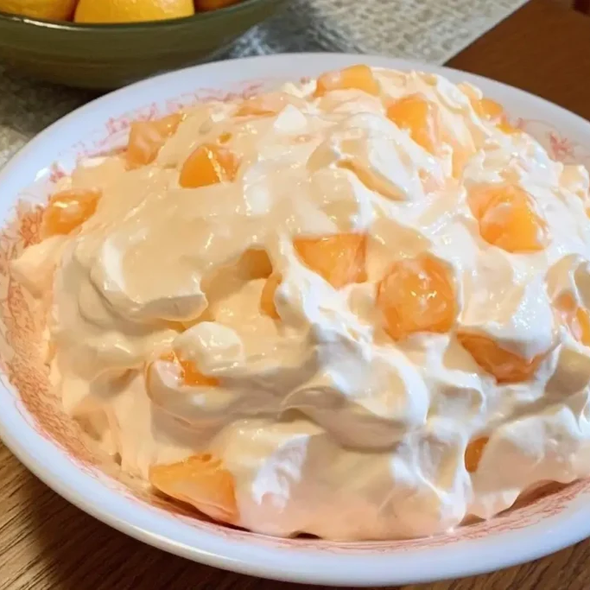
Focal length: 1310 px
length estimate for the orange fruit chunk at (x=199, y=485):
28 mm
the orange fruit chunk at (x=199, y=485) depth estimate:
398 mm
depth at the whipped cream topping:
400 mm
